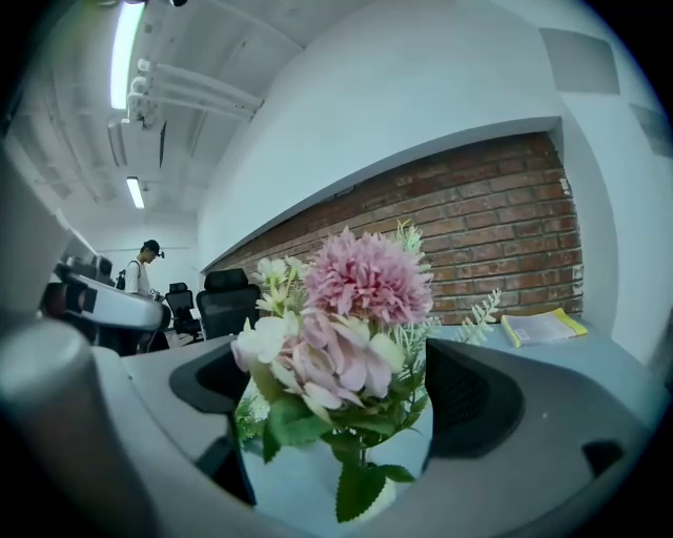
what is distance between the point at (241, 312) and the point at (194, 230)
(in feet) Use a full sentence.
The vector from the point at (241, 312) to the point at (194, 230) has a length of 13.0ft.
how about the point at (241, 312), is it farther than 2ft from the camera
yes
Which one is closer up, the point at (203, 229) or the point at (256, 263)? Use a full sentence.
Checking the point at (203, 229) against the point at (256, 263), the one with less depth is the point at (256, 263).
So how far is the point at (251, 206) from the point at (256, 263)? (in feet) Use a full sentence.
The real-world distance between the point at (251, 206) and the point at (256, 263) is approximately 1.8ft.
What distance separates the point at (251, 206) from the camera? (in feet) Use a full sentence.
The range from the camera to the point at (251, 206) is 3.9ft.
